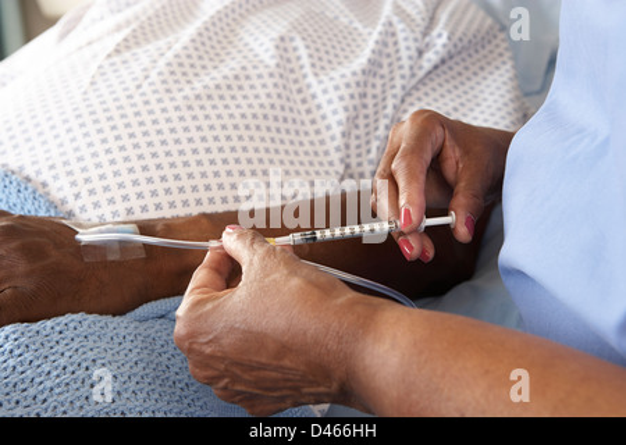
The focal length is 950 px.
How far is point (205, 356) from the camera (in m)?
0.575
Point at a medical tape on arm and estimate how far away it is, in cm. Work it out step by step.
Position in the image: (107, 245)
Edge pixels: (63, 221), (145, 251)
Apparent size = sqrt((145 - 63)^2 + (251 - 221)^2) = 87 px
Physical size: about 6.5 cm
Depth = focal length * physical size / apparent size = 950 * 6.5 / 87 = 71.0 cm
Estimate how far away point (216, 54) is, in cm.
84.8
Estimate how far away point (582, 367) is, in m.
0.499
